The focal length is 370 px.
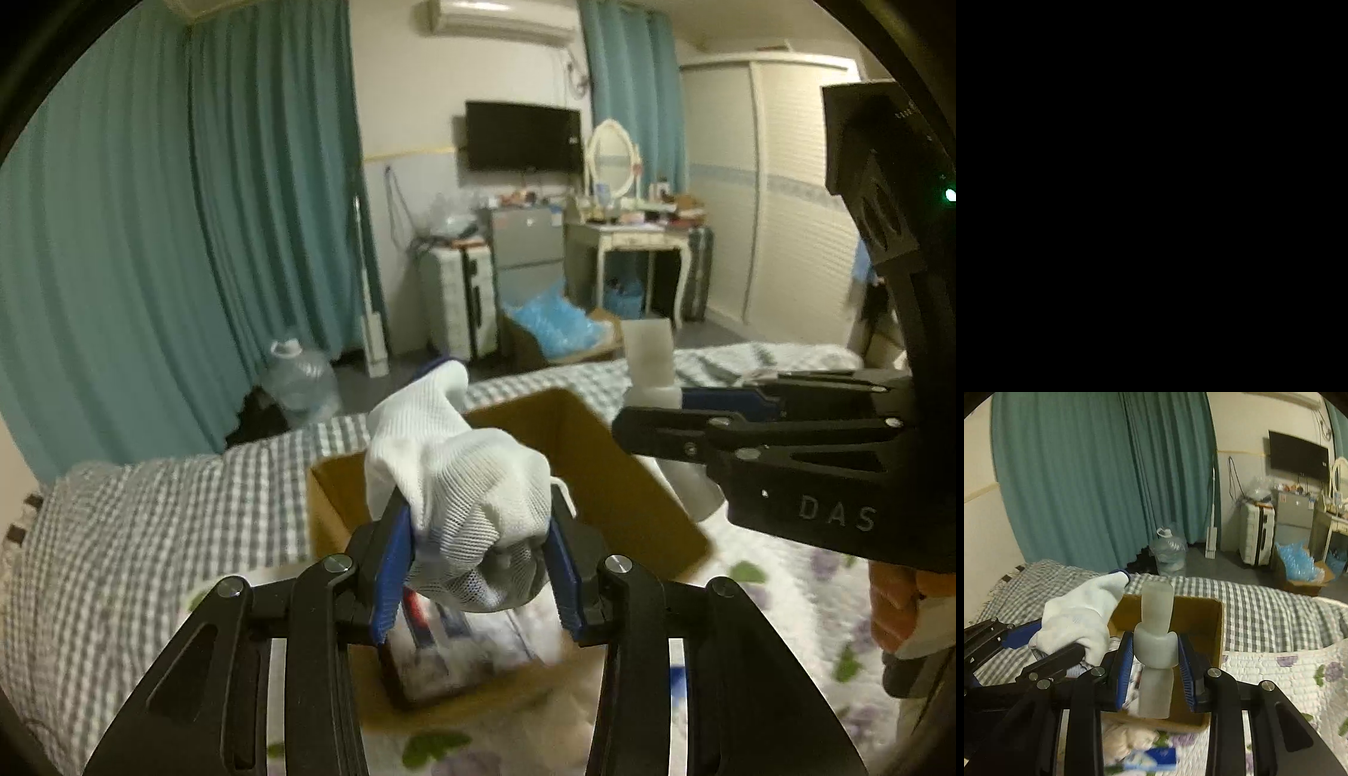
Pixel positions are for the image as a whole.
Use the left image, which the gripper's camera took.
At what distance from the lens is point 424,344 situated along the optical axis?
85.97 inches

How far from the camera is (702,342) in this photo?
1.982m

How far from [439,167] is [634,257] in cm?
140.8

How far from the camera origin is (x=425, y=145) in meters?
1.609

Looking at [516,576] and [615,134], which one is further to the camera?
[615,134]

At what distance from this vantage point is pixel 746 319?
1.986m

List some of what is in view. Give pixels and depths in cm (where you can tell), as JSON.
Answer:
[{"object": "dressing table", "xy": [632, 238], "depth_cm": 178.0}, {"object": "wall television", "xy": [522, 136], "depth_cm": 165.5}, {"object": "balled white knit glove", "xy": [460, 478], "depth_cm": 9.6}, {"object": "open cardboard box", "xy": [632, 478], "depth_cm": 23.8}, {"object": "grey checked blanket", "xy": [150, 537]}]

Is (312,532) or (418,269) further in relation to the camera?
(418,269)

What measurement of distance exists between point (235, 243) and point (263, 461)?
1777mm

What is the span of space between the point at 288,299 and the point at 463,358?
3.415 feet

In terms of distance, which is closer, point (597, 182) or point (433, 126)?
point (433, 126)

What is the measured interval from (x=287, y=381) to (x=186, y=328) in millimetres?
555

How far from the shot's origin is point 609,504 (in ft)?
0.885

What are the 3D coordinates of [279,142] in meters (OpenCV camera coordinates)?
(-1.014, -1.366, 1.379)

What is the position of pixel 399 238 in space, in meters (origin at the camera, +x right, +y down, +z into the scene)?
(-0.402, -0.884, 1.835)

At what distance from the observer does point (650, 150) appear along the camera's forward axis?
184.6cm

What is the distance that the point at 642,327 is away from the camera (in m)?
0.127

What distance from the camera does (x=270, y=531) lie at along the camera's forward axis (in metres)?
0.317
